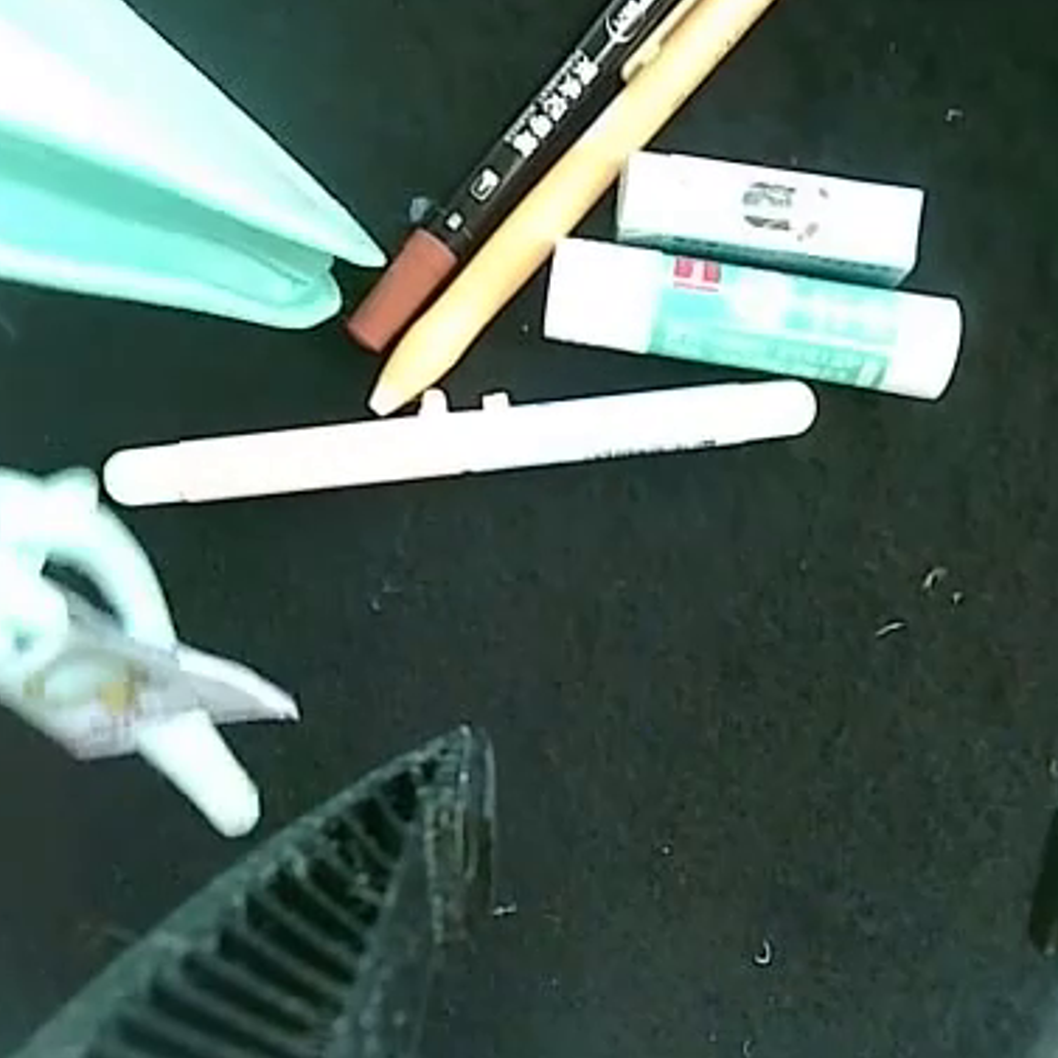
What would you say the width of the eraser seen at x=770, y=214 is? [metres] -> It's about 0.020 metres across.
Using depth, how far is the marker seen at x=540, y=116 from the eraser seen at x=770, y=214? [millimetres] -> 55 millimetres
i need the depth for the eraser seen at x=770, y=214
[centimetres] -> About 27.2 centimetres.
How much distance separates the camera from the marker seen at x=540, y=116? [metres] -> Looks like 0.276 metres.
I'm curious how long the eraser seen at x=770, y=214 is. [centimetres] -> Around 6.5 centimetres long.
